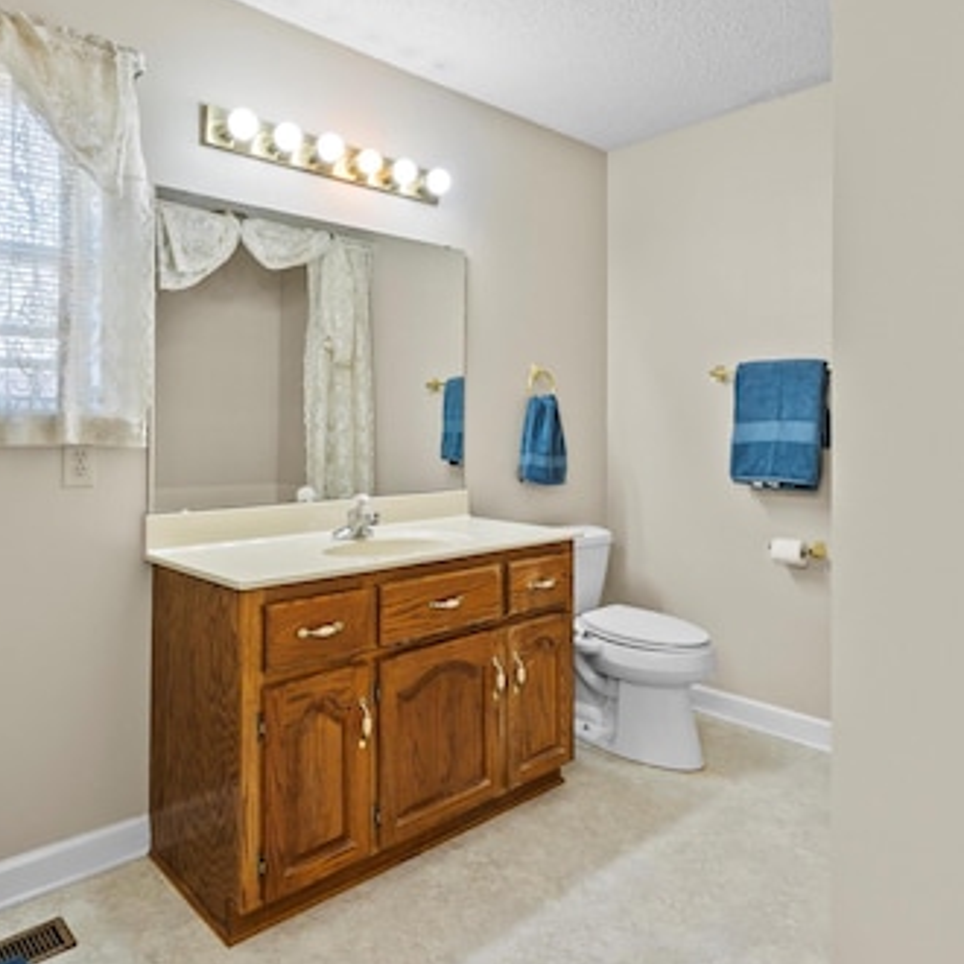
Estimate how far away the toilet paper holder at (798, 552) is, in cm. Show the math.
Endpoints: (767, 550), (828, 555)
True size ≈ 22.6 cm
Size in pixels = √((828 − 767)² + (555 − 550)²) = 61 px
Focal length ≈ 770 px
Distance from the camera = focal length × true size / size in pixels = 770 × 22.6 / 61 = 285.3 cm
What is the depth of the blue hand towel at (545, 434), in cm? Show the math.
Endpoints: (543, 393), (543, 486)
True size ≈ 37.7 cm
Size in pixels = 486 − 393 = 93 px
Distance from the camera = focal length × true size / size in pixels = 770 × 37.7 / 93 = 312.1 cm
